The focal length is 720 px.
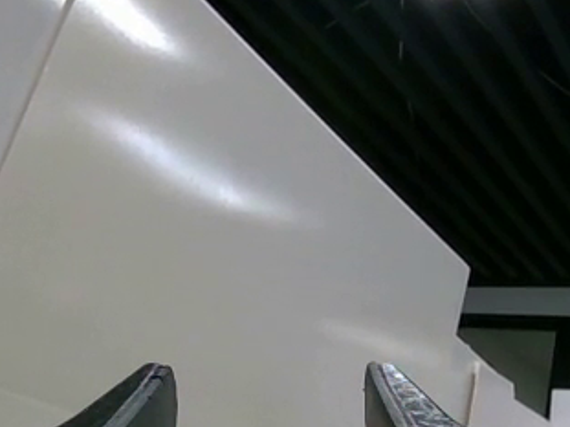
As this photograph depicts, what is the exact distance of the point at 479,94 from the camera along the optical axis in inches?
112.94

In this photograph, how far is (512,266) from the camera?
160.75 inches

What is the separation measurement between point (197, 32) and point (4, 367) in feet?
1.90

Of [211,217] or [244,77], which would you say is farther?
[244,77]

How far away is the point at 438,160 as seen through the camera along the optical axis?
3.26 metres

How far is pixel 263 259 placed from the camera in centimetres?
120.4

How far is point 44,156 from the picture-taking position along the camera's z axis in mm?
910

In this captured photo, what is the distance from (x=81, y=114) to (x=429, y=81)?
2.10 metres

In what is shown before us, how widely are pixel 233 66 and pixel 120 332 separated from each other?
47.3cm

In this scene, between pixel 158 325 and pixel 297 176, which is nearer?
pixel 158 325

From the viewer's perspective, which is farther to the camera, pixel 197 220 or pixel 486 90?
pixel 486 90

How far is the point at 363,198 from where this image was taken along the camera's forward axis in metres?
1.46

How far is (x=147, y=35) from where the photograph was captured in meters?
1.05

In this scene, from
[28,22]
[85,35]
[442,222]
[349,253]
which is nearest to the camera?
[28,22]

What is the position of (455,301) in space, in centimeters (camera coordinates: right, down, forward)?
(42.3, 21.9, 176.4)

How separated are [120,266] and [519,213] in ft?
9.62

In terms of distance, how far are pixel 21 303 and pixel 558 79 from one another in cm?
229.0

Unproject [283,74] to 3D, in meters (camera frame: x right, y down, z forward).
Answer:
(-0.007, -0.530, 2.853)

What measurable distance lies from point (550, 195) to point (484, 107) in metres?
0.72

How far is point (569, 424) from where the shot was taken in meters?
2.15

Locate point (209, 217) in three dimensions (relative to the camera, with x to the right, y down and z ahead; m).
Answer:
(-0.116, 0.008, 1.116)

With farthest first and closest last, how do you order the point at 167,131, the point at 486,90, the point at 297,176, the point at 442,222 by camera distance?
the point at 442,222, the point at 486,90, the point at 297,176, the point at 167,131

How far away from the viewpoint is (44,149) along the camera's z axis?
911 millimetres
